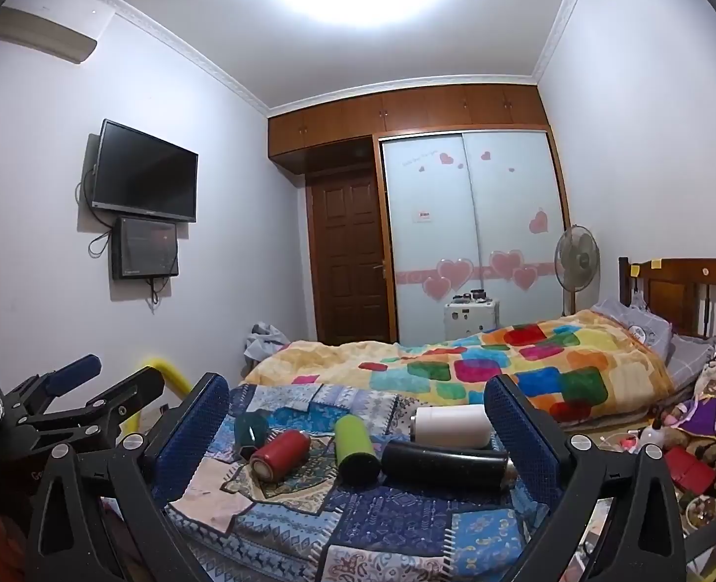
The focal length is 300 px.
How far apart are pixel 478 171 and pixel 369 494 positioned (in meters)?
2.415

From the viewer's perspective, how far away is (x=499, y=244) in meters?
2.196

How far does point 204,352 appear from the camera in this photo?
5.531 feet

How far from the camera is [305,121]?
2.507 meters

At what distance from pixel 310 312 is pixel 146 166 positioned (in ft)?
7.728

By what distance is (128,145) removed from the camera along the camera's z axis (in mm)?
1036

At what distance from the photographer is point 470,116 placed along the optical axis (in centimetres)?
214.5

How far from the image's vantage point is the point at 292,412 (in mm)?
810

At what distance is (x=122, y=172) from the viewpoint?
1031 millimetres

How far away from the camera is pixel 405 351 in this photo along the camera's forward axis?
137.8 centimetres

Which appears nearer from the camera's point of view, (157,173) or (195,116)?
(157,173)

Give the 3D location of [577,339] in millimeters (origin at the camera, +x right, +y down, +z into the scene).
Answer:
(848, 183, 944)

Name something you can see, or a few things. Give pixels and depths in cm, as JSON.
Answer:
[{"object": "black cup", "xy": [445, 456], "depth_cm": 37.7}, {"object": "dark teal faceted cup", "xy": [250, 430], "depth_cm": 51.5}, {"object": "red cup", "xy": [281, 453], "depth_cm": 44.2}, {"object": "green cup", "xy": [355, 447], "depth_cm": 42.9}, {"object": "white cup", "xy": [453, 426], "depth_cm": 45.9}]

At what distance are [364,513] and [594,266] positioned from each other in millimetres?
2037

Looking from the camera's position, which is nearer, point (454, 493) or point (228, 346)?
point (454, 493)

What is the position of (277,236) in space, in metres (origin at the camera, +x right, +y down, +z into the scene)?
(-0.751, -0.509, 2.752)

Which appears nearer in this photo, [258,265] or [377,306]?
[258,265]

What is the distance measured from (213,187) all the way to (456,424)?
6.696 ft
